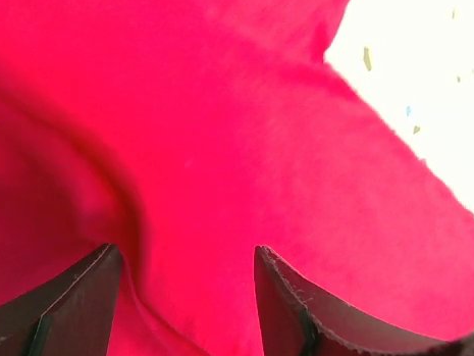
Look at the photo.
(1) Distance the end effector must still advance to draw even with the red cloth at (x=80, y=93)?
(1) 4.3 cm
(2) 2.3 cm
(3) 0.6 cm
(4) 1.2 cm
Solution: (1) 4.3 cm
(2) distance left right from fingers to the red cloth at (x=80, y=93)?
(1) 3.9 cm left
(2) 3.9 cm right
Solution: (1) 3.9 cm left
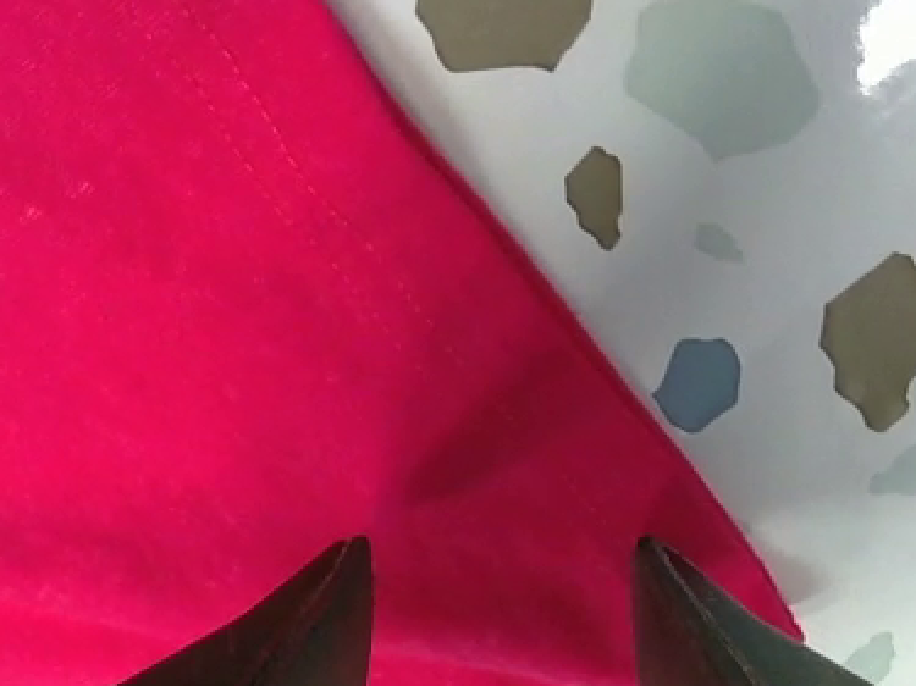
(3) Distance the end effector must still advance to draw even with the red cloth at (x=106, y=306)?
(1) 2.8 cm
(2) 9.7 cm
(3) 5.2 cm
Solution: (1) 2.8 cm
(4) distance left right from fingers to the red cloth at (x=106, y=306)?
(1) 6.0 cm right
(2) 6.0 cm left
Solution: (2) 6.0 cm left
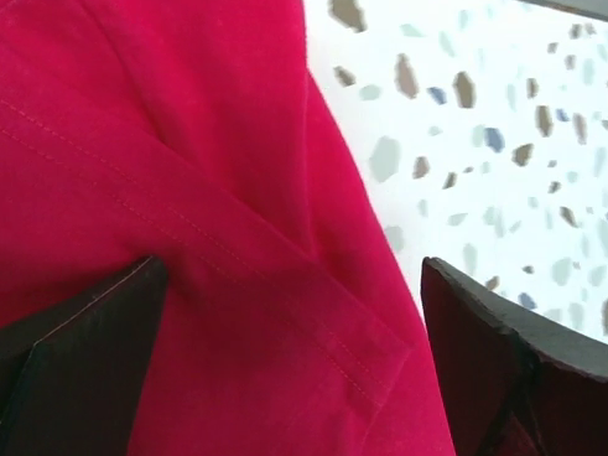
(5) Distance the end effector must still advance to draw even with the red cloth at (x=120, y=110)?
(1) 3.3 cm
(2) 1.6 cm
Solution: (1) 3.3 cm
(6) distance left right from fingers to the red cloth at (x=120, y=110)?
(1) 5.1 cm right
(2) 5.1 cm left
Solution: (2) 5.1 cm left
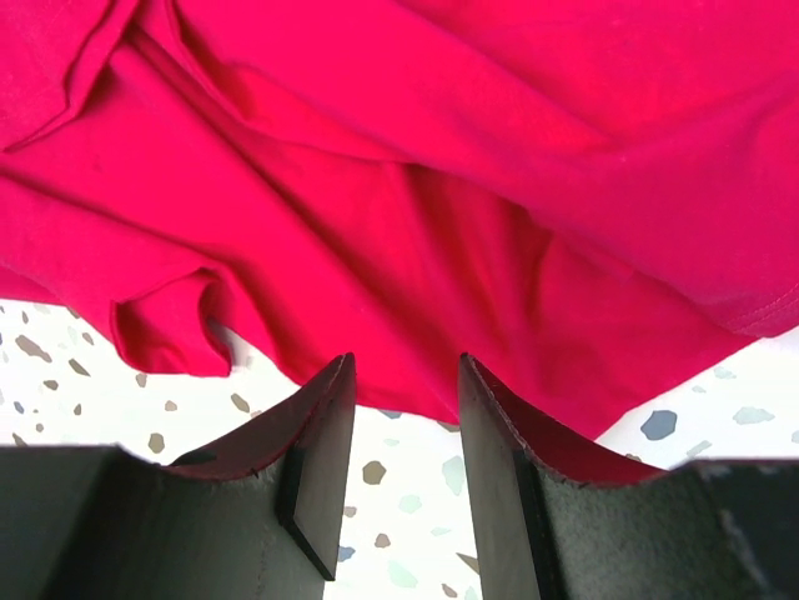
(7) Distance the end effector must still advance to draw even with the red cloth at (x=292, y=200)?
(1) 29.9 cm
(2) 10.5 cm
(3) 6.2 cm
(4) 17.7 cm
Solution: (2) 10.5 cm
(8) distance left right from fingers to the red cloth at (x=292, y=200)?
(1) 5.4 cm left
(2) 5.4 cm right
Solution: (1) 5.4 cm left
